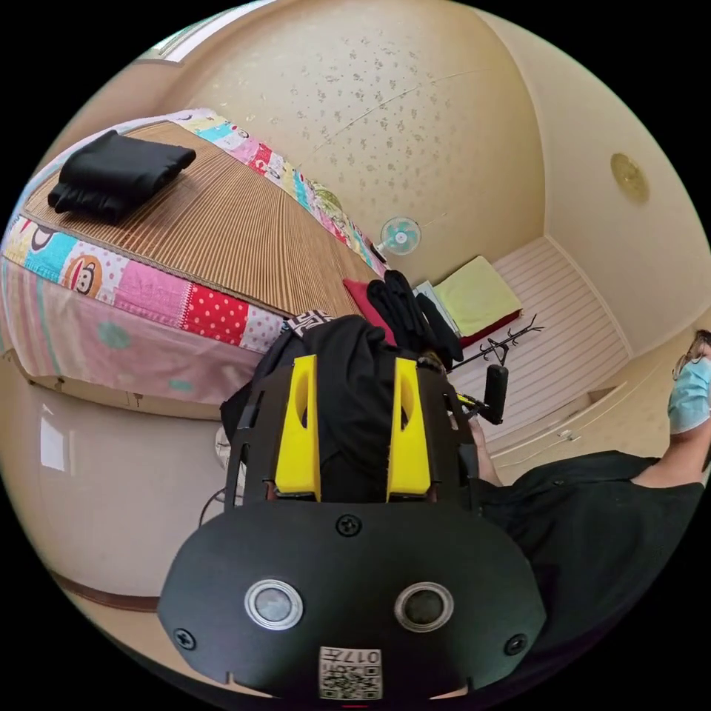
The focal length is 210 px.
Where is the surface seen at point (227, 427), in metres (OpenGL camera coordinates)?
(-0.391, -0.189, -0.525)

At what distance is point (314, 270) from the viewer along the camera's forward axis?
755 millimetres

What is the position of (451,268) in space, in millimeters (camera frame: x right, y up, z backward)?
(1537, 1593, -3088)

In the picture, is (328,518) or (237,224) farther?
(237,224)

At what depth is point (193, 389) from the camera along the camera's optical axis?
46.6cm

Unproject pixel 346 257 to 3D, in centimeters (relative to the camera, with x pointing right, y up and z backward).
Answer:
(-8.4, 66.5, -120.7)

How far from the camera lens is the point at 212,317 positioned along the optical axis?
1.105 feet

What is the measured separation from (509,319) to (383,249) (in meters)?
2.19

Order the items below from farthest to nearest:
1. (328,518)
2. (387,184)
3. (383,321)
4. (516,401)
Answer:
1. (516,401)
2. (387,184)
3. (383,321)
4. (328,518)

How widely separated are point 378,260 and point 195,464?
2.27m

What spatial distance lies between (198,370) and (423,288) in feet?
10.98

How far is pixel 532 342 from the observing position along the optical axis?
255.4cm

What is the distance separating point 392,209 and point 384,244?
460mm

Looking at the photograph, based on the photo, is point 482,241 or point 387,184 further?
point 482,241

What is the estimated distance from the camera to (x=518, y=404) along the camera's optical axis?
8.559 ft

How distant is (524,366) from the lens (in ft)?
8.53

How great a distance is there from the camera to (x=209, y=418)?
77.2cm

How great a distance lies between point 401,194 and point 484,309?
2.00 metres

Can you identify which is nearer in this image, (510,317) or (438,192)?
(438,192)

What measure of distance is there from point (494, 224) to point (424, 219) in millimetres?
1256

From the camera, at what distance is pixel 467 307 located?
114.18 inches

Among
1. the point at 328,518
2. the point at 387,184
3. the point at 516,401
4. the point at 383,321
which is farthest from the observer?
the point at 516,401

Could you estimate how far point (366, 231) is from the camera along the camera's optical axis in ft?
7.30
